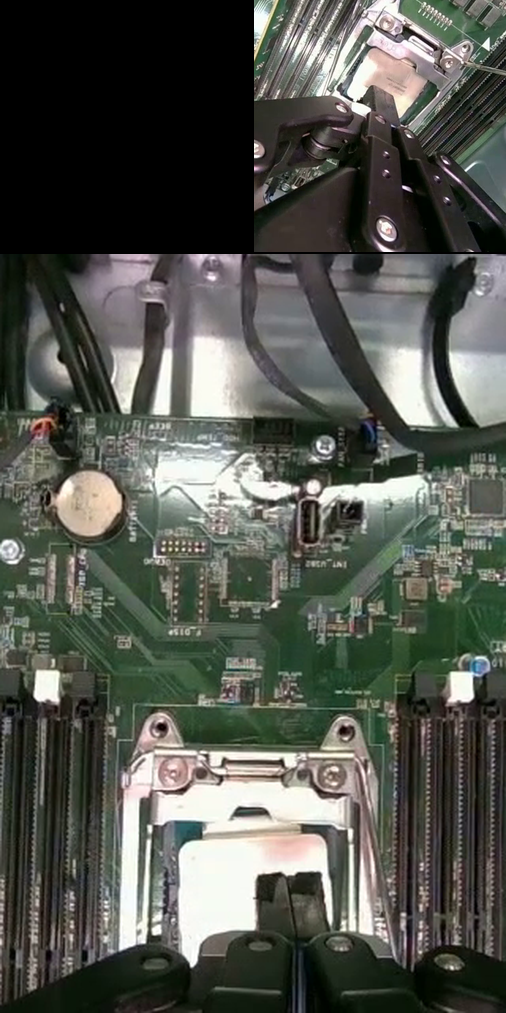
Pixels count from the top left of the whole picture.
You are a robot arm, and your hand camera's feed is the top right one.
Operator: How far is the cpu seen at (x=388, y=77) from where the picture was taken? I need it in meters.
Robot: Roughly 0.173 m
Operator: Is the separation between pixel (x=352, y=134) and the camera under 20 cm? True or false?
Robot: True
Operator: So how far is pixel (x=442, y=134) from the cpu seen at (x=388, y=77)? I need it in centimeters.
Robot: Roughly 6.5 cm
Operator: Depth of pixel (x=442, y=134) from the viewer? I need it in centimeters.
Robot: Roughly 20.4 cm
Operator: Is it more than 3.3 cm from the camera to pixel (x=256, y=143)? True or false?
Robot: True
